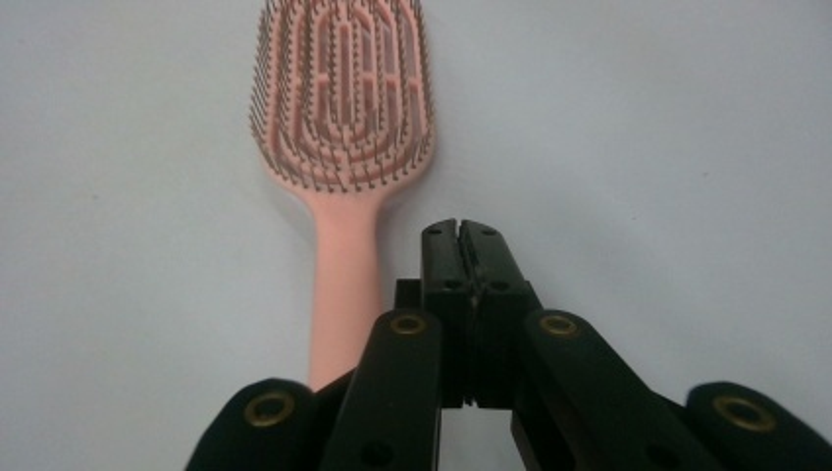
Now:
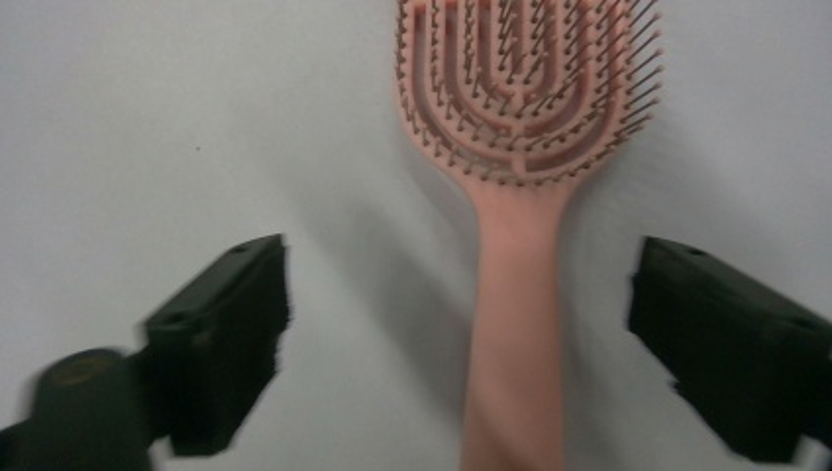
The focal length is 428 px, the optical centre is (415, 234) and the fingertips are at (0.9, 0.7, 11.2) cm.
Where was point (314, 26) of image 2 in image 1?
[202, 107]
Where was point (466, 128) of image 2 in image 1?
[307, 160]
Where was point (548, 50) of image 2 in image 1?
[367, 110]
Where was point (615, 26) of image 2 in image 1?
[416, 95]
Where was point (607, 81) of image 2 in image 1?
[411, 126]
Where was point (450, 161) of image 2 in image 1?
[294, 182]
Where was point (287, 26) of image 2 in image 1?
[181, 108]
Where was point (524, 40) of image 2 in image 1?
[350, 105]
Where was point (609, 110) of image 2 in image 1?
[413, 145]
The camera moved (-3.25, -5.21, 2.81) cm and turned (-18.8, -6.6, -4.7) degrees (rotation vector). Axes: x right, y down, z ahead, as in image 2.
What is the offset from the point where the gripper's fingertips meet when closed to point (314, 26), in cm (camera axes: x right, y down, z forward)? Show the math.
Match in image 1: (202, 107)
Lens distortion: small
With the camera's turn undone = (202, 107) rotated by (18.8, 6.6, 4.7) degrees = (248, -75)
Shift in y = -75 - 26 = -101 px
Pixels from centre = -75 - 234 = -309 px
Depth = (focal length × move down - pixels from centre × move ahead) / shift = (428 × (-5.21) - (-309) × 2.81) / (-101) = (-2229.88 - (-868.29)) / (-101) = -1361.59 / (-101) = 13.5 cm
Right of the camera = (x - centre x) × depth / focal length = (314 - 415) × 13.5 / 428 = -3.2 cm
Down from the camera = (y - centre y) × depth / focal length = (26 - 234) × 13.5 / 428 = -6.6 cm
Offset = (right, down, depth) - fingertips = (-3.2, -6.6, 13.5) - (0.9, 0.7, 11.2) = (-4.1, -7.3, 2.3) cm
Between the fingers? no
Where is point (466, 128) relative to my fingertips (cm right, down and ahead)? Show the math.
Match in image 1: (307, 160)
Lens distortion: small
With the camera's turn undone = (307, 160) rotated by (18.8, 6.6, 4.7) degrees = (362, -4)
Shift in y = -4 - 128 = -132 px
Pixels from centre = -4 - 234 = -238 px
Depth = (focal length × move down - pixels from centre × move ahead) / shift = (428 × (-5.21) - (-238) × 2.81) / (-132) = (-2229.88 - (-668.78)) / (-132) = -1561.1 / (-132) = 11.8 cm
Right of the camera = (x - centre x) × depth / focal length = (466 - 415) × 11.8 / 428 = 1.4 cm
Down from the camera = (y - centre y) × depth / focal length = (128 - 234) × 11.8 / 428 = -2.9 cm
Offset = (right, down, depth) - fingertips = (1.4, -2.9, 11.8) - (0.9, 0.7, 11.2) = (0.5, -3.6, 0.6) cm
Between the fingers? no
